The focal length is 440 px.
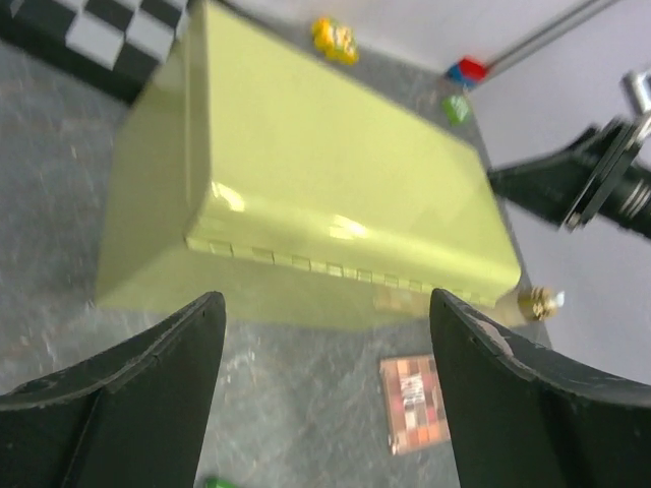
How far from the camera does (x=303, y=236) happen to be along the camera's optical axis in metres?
0.238

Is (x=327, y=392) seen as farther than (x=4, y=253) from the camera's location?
Yes

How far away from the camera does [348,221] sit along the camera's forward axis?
0.250 metres

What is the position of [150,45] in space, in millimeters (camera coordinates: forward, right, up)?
(391, -156, 177)

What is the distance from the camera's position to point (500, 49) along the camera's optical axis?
837 millimetres

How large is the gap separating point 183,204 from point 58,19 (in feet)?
0.789

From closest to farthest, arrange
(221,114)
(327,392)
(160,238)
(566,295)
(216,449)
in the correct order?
(221,114)
(160,238)
(216,449)
(327,392)
(566,295)

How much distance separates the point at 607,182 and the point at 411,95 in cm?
43.9

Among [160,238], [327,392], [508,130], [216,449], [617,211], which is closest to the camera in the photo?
[160,238]

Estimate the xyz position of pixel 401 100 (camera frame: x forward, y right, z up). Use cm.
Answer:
(71.1, 12.3, 23.3)

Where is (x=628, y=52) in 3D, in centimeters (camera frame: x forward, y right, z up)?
(71.5, 50.1, 31.8)

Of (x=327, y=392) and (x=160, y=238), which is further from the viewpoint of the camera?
(x=327, y=392)

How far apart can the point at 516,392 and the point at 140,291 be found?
27.7 centimetres

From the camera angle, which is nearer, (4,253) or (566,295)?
(4,253)

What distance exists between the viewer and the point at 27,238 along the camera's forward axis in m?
0.319

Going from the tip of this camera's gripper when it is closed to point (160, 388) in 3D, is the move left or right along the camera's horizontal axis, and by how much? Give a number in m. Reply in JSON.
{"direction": "left", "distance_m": 0.034}

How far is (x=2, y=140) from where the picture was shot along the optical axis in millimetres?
327

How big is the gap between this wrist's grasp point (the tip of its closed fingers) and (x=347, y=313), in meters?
0.260

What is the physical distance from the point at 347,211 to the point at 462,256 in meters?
0.111

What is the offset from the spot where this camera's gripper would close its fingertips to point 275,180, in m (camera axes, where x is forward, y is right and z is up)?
(0.077, -0.026, 0.052)

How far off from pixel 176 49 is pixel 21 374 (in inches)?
9.32

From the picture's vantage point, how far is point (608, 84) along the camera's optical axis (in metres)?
0.738

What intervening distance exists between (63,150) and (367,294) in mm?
267

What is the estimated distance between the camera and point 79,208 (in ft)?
1.141

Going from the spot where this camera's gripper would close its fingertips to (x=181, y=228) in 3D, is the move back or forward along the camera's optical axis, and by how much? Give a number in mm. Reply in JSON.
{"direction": "forward", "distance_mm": 71}

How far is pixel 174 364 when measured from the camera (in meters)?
0.100

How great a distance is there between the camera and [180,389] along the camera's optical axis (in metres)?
0.103
